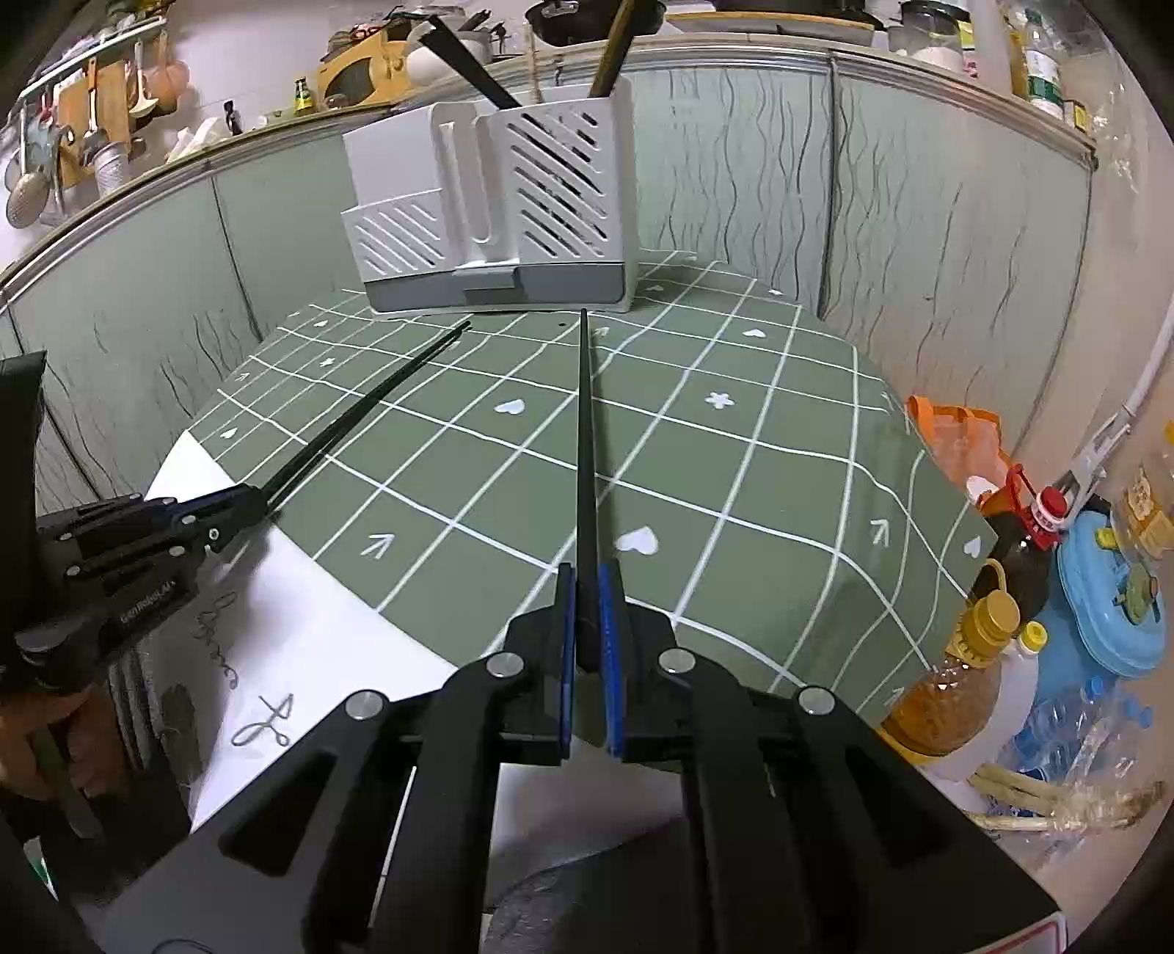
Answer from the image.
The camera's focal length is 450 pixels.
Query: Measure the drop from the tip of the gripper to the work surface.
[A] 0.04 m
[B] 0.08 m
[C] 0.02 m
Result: [C] 0.02 m
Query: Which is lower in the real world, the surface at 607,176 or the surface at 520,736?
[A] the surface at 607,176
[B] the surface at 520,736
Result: [B] the surface at 520,736
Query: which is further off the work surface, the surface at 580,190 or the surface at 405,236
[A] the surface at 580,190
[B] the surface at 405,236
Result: [A] the surface at 580,190
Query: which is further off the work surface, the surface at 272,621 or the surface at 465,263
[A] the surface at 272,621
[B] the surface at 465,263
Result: [B] the surface at 465,263
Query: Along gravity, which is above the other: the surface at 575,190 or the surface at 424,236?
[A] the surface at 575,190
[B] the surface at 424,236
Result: [A] the surface at 575,190
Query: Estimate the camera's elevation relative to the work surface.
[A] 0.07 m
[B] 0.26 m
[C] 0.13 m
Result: [C] 0.13 m
